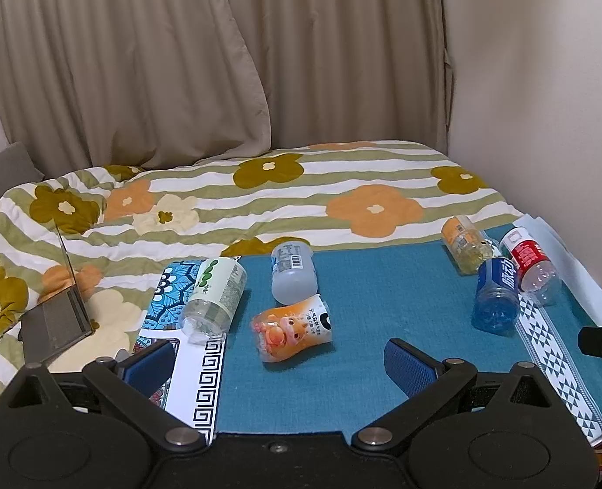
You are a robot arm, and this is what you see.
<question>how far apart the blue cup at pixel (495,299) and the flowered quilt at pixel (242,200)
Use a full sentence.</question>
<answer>The 3D distance between the blue cup at pixel (495,299) and the flowered quilt at pixel (242,200) comes to 886mm.</answer>
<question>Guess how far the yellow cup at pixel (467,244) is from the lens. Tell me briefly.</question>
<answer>The yellow cup at pixel (467,244) sits 441mm from the camera.</answer>
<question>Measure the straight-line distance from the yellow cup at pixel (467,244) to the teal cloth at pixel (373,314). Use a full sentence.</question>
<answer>The vector from the yellow cup at pixel (467,244) to the teal cloth at pixel (373,314) has a length of 180mm.</answer>
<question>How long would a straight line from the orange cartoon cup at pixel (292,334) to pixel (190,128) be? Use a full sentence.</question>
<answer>Going straight from the orange cartoon cup at pixel (292,334) to pixel (190,128) covers 1323mm.</answer>
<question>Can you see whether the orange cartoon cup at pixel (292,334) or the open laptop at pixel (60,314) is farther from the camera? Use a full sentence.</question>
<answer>Measured from the camera, the farther of the orange cartoon cup at pixel (292,334) and the open laptop at pixel (60,314) is the open laptop.</answer>
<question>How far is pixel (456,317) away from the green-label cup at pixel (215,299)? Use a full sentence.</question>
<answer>The estimated distance from the green-label cup at pixel (215,299) to pixel (456,317) is 316mm.</answer>
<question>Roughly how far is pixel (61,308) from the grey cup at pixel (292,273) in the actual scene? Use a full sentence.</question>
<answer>The vector from pixel (61,308) to the grey cup at pixel (292,273) has a length of 729mm.</answer>
